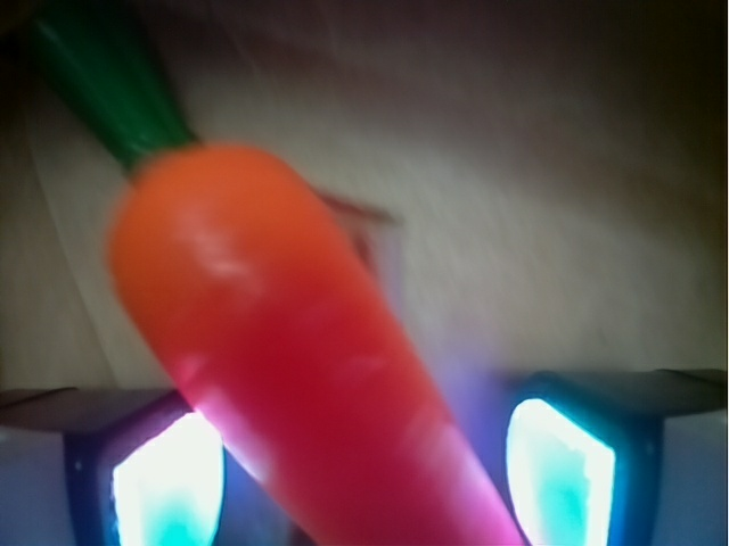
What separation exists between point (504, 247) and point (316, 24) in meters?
0.067

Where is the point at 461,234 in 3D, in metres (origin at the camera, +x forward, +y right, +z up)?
(0.084, 0.026, 0.010)

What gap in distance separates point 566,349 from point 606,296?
1.6 centimetres

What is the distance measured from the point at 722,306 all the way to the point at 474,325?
0.065 meters

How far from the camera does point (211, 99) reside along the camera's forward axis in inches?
3.29

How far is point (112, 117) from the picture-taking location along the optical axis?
0.254ft

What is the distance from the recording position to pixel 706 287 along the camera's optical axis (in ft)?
0.274

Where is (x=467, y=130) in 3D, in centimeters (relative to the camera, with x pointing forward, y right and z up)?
(8.4, 2.8, 3.4)

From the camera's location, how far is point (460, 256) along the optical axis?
0.084m

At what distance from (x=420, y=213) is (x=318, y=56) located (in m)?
0.043

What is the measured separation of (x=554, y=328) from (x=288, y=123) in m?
0.076

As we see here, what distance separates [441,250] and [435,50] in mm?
46

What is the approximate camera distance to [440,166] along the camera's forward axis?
8.4 centimetres

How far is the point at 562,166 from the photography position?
8.4 cm

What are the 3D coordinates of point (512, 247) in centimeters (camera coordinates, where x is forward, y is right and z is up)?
(8.4, 3.7, 0.7)

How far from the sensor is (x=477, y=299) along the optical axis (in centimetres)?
8.4

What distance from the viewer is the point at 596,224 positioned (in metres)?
0.084

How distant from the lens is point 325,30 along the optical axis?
8.4cm
